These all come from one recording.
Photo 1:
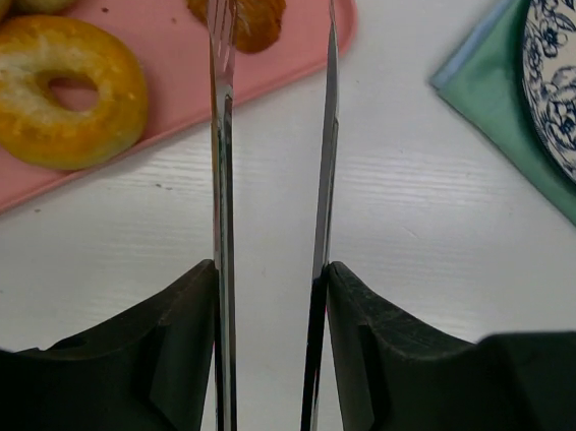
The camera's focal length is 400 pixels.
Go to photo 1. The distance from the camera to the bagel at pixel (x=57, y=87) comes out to 245 mm.
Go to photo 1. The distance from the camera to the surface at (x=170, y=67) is 255 mm.
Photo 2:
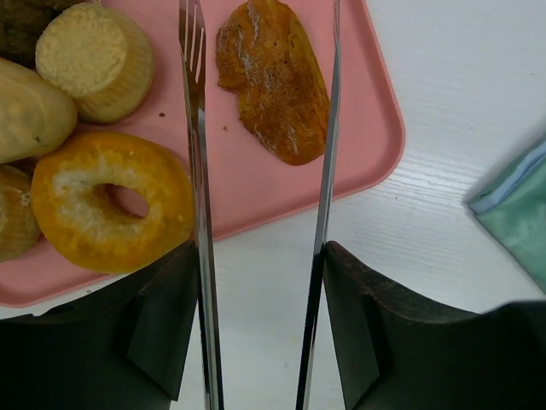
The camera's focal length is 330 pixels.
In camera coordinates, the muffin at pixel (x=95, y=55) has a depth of 180 mm.
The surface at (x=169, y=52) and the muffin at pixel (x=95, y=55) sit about 50 mm from each other.
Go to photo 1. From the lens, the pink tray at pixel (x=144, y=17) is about 253 mm away.
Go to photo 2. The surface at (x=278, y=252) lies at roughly 231 mm from the camera.
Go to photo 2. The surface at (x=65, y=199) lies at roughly 189 mm from the camera.
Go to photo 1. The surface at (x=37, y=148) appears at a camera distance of 213 mm.
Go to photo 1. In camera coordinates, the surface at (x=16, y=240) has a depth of 252 mm.
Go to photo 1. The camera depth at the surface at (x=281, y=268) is 265 mm.
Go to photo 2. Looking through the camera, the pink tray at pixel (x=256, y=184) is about 224 mm away.
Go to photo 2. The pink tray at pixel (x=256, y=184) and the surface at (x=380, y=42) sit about 124 mm from each other.
